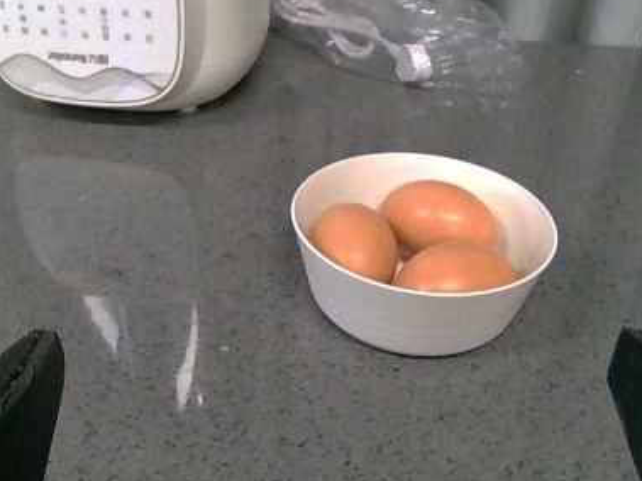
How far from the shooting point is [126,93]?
449 millimetres

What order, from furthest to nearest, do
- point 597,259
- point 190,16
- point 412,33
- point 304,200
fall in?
point 412,33 > point 190,16 > point 597,259 > point 304,200

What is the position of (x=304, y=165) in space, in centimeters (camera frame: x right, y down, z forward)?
(-1.2, -5.0, 44.3)

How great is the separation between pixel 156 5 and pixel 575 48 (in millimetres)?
449

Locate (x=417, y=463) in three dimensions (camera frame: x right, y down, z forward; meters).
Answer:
(0.035, 0.081, 0.254)

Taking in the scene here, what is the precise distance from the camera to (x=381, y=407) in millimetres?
275

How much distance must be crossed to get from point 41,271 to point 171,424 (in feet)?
0.410

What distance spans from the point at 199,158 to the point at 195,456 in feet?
0.788

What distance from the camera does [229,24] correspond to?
1.513 ft

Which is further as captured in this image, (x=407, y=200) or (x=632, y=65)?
(x=632, y=65)

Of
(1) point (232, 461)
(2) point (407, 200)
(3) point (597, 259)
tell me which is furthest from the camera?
(3) point (597, 259)

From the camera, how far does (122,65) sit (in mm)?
437

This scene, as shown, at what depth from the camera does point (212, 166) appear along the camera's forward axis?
43.7 centimetres

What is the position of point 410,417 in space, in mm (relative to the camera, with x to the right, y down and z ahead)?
(34, 69, 272)

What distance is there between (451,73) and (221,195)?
25.7cm

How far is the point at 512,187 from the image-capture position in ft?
1.104

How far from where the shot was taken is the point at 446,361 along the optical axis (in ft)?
0.980

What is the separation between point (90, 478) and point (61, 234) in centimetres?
16.5

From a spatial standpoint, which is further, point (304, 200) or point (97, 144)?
point (97, 144)

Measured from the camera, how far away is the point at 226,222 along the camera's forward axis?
1.252 ft

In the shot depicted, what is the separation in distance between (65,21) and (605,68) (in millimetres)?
478

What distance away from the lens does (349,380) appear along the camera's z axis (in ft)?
0.937

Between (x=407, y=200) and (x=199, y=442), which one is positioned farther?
(x=407, y=200)
